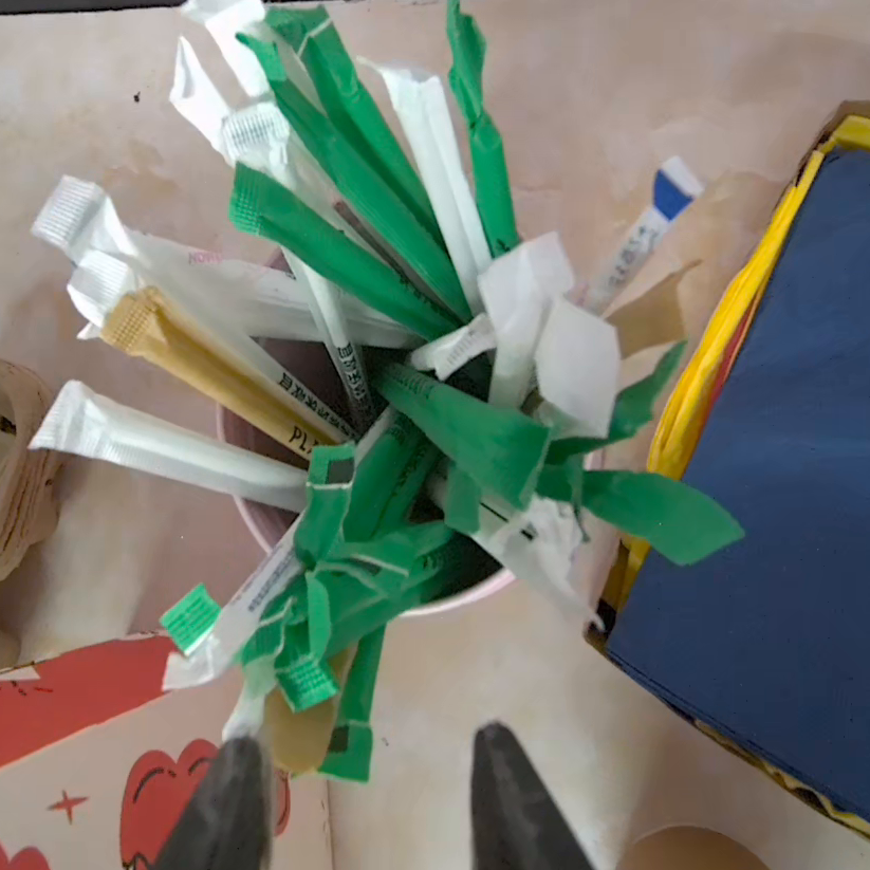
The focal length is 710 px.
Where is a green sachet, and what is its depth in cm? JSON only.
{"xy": [417, 241], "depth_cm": 18.5}
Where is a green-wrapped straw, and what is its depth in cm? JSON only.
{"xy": [269, 210], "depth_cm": 15.8}
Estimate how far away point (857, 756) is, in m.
0.216
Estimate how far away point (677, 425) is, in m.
0.274
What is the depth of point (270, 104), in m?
0.152
